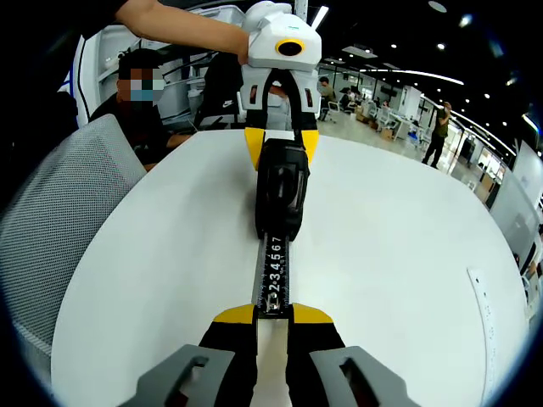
The camera is separated from pixel (313,158) by 13.9 inches.
From pixel (257,131) to pixel (210,359) it is 7.4 inches.
For pixel (257,131) versus pixel (422,185), the deeper object is pixel (422,185).
When pixel (210,359) and pixel (221,236) are compared by distance to the camera, the closer is pixel (210,359).
Seen from the camera, pixel (182,257) lies at a depth of 6.5 inches.
The camera sees pixel (301,123) at a depth of 7.1 inches.
